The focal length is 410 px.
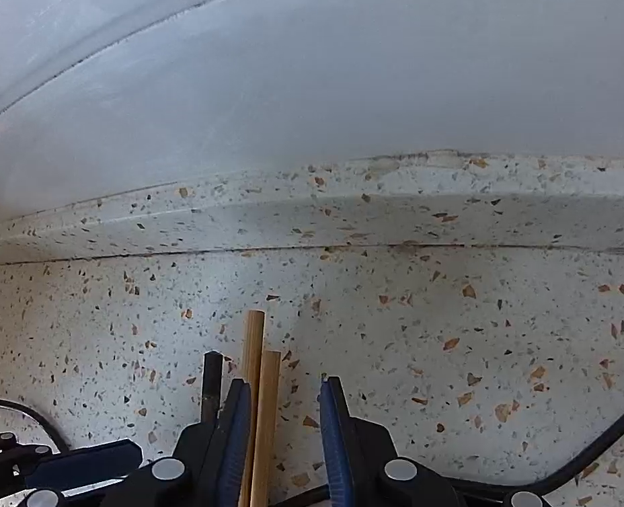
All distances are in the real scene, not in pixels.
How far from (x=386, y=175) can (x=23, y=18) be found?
5.02 inches

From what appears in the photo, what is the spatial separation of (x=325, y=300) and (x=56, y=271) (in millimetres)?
206

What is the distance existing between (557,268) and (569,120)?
0.069m

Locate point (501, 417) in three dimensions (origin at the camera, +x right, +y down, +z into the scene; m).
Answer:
(0.074, 0.061, 0.139)

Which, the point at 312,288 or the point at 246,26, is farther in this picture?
the point at 312,288

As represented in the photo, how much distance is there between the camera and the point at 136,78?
0.113 metres

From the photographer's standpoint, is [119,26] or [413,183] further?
[413,183]

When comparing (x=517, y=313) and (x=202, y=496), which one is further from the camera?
(x=517, y=313)

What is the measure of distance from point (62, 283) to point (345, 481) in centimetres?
25.6

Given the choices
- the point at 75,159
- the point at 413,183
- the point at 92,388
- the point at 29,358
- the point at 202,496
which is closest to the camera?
the point at 202,496

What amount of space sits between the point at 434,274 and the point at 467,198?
4.6cm

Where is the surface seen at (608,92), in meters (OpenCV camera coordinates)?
(0.084, -0.048, 0.089)

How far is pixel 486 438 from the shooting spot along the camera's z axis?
138 millimetres

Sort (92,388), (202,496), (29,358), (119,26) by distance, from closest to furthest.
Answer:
(202,496) < (119,26) < (92,388) < (29,358)

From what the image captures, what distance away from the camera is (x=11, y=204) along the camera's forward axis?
0.211 metres

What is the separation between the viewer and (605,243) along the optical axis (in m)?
0.140

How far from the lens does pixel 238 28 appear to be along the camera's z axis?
94 mm

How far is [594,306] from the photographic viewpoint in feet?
0.458

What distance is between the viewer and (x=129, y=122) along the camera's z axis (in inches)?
5.32

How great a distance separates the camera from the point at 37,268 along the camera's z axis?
273 mm

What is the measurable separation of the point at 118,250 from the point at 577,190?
0.232 meters

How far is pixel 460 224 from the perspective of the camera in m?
0.151

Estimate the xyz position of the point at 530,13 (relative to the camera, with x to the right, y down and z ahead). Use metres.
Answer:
(0.051, -0.057, 0.075)
